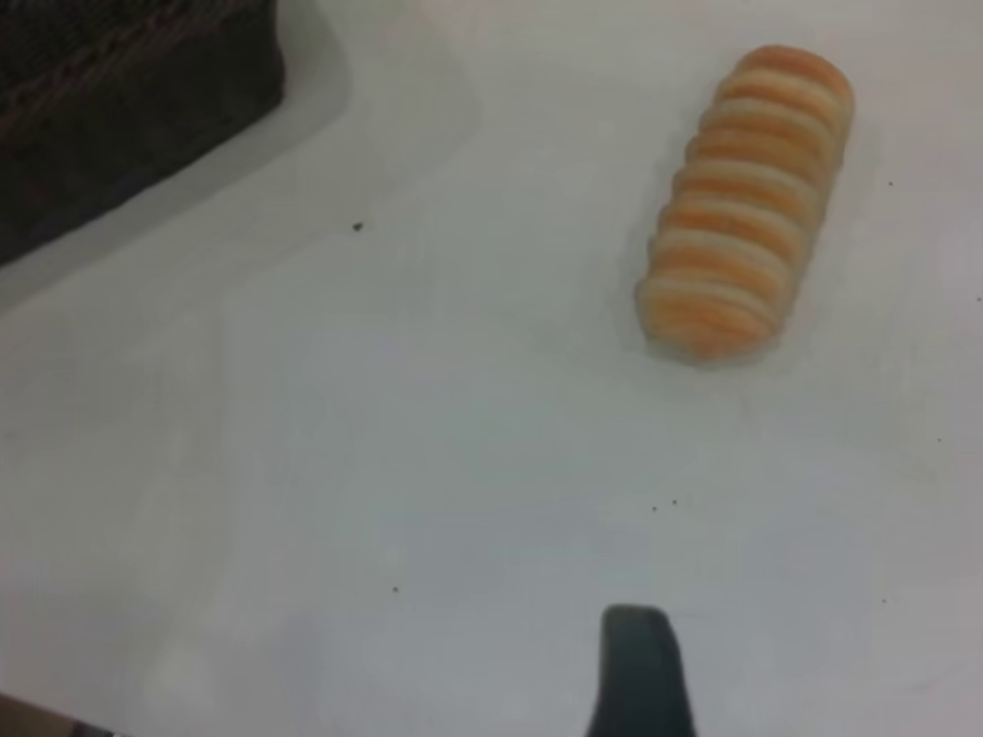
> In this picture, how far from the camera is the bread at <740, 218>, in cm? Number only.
42.2
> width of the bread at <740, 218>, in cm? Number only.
6.2
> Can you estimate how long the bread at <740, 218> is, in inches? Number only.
5.6
